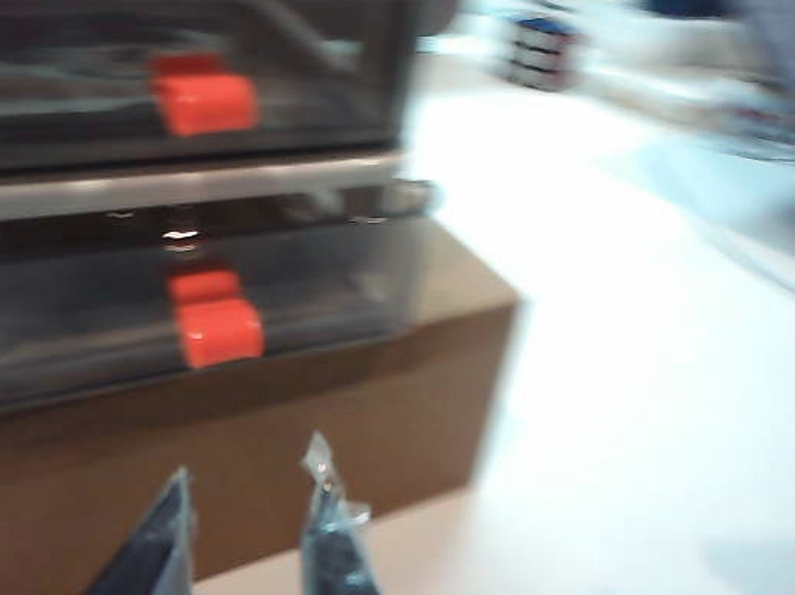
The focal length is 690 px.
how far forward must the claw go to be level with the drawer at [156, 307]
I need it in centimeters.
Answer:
8.5 cm.
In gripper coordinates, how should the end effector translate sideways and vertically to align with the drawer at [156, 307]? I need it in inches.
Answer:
1.4 in to the left; 1.1 in down.
